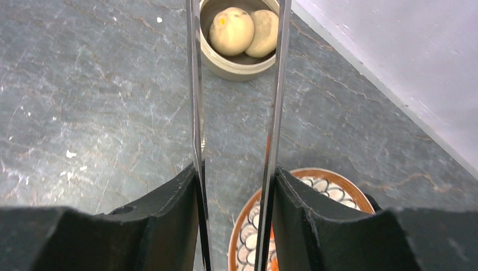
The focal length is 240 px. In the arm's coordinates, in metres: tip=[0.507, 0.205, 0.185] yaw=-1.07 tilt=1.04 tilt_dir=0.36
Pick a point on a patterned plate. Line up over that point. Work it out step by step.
Patterned plate: pixel (327, 183)
Going straight down, the gripper lands at: (206, 167)
Gap right in the image ≈ 0.158 m
Gap up in the image ≈ -0.022 m
Image right, in the arm's axes = (cos(yaw), sin(yaw)) = (cos(-1.07), sin(-1.07)) = (0.480, -0.877)
Image up, in the arm's axes = (-sin(yaw), cos(yaw)) = (0.877, 0.480)
Move = gap right · image right + gap up · image up = 0.158 · (0.480, -0.877) + (-0.022) · (0.877, 0.480) = (0.057, -0.149) m
New position = tip + move = (0.507, 0.205) + (0.057, -0.149) = (0.564, 0.056) m
Length of the move = √(0.057² + (-0.149)²) = 0.160 m
Lined up before moving (within 0.02 m)? 0.160 ≥ 0.02, so no
